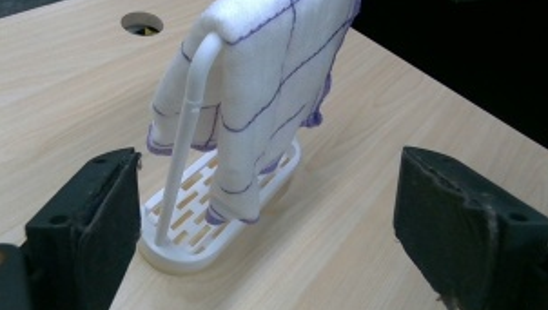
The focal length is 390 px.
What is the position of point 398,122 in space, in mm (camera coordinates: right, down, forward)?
(139, -38, 460)

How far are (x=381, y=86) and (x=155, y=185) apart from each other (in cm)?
31.2

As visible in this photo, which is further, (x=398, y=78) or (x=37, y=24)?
(x=398, y=78)

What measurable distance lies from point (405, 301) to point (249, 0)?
0.263 metres

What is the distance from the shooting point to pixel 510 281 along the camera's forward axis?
2.80 inches

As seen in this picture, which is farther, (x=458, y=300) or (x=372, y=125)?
(x=372, y=125)

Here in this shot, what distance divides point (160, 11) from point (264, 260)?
0.334m

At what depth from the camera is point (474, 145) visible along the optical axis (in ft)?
1.540

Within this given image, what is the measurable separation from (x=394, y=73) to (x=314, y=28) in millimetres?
339

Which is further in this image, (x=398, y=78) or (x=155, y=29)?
(x=398, y=78)

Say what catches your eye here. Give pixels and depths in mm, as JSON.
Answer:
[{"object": "rack", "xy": [189, 245], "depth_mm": 275}]

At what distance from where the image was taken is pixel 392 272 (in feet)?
1.089

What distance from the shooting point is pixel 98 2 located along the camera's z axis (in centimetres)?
44.6

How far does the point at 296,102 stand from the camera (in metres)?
0.239

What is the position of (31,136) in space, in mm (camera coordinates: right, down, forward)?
(-199, -15, 304)

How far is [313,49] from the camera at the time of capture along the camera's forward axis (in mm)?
219

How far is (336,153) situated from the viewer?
0.402m

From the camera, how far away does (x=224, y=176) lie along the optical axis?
20.2cm
